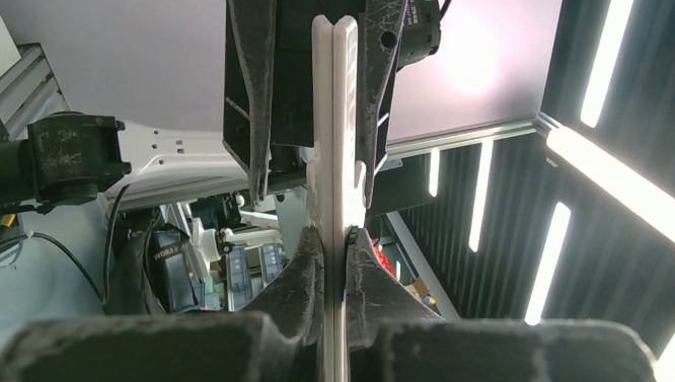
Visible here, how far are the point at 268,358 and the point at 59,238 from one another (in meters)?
0.685

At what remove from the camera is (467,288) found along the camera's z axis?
14.353 feet

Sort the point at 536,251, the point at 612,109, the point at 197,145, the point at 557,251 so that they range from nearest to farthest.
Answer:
the point at 197,145 < the point at 612,109 < the point at 557,251 < the point at 536,251

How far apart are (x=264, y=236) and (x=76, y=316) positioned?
2.950 feet

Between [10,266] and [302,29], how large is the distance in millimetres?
471

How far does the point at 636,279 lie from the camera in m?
2.479

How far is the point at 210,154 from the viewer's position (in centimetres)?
52.0

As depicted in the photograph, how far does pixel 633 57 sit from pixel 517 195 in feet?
4.926

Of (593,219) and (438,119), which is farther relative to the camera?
(593,219)

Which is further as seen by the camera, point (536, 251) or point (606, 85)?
point (536, 251)

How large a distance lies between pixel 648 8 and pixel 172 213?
2302 mm

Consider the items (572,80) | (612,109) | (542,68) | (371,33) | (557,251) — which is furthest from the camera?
(557,251)

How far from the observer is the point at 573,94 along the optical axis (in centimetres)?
256.6

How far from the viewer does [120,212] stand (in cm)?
83.3

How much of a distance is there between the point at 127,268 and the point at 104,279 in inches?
2.00

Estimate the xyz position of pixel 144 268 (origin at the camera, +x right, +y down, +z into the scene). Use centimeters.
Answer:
(-34.2, 13.6, 77.5)

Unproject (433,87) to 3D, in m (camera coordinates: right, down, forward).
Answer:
(0.192, -0.208, 0.869)

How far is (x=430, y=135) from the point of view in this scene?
933 mm

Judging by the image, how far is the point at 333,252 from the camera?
4.58 inches

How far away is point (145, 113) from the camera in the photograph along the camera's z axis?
0.768 meters

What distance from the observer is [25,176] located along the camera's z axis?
42.1 centimetres

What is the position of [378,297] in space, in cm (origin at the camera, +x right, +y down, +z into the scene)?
(0.8, 2.1, 8.6)

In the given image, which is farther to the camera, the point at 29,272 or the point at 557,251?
the point at 557,251
